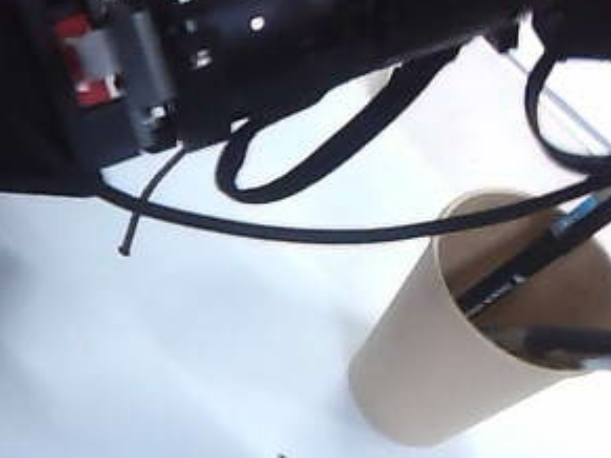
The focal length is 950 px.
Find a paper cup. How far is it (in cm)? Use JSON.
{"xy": [431, 377], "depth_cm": 34.4}
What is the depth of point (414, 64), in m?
0.257
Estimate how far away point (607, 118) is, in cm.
52.9
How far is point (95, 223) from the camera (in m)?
0.406
